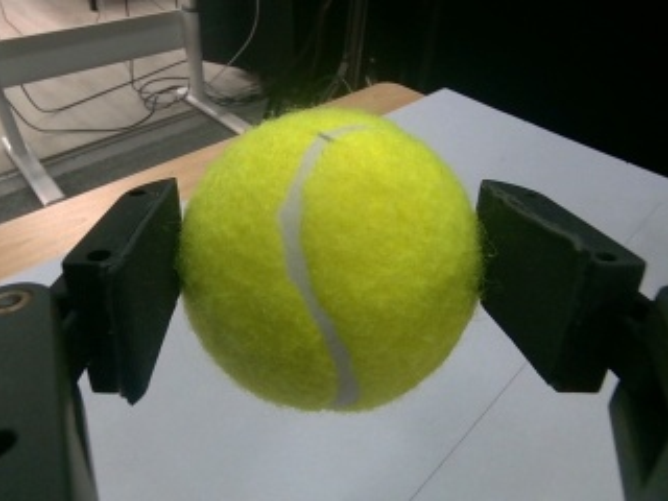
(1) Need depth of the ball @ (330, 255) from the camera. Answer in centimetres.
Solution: 8.5cm
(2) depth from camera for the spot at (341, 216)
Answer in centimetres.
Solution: 8.6cm
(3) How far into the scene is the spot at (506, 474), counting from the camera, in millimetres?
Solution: 257mm
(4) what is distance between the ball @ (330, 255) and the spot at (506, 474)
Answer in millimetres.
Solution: 231mm
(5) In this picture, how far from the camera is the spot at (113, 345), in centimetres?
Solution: 7.6cm
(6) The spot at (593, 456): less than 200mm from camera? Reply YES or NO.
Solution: NO
